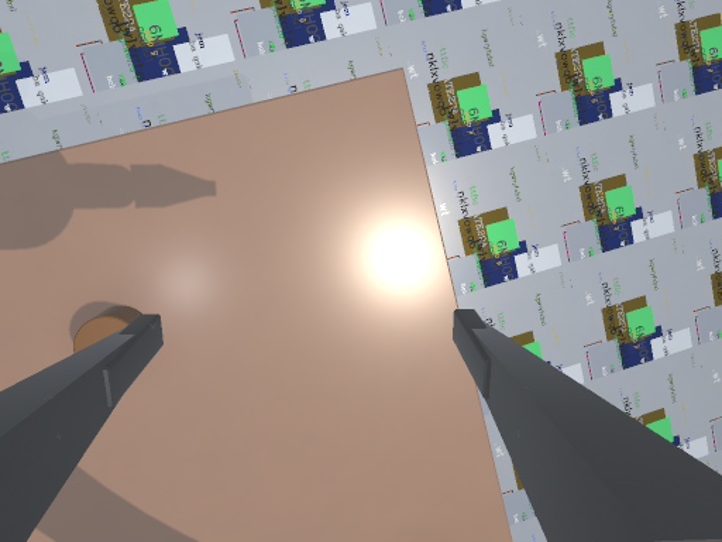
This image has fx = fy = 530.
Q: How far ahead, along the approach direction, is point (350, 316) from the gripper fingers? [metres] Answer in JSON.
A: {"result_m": 0.301}
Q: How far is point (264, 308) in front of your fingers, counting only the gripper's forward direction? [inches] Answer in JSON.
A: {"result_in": 11.5}
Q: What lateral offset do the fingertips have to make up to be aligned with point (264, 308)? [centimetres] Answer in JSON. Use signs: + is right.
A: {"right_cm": -5.8}
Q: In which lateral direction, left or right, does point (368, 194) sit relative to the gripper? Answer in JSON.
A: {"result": "right"}
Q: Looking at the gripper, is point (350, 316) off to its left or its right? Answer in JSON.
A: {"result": "right"}
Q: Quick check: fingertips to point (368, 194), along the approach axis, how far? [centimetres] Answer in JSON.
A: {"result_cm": 31.8}
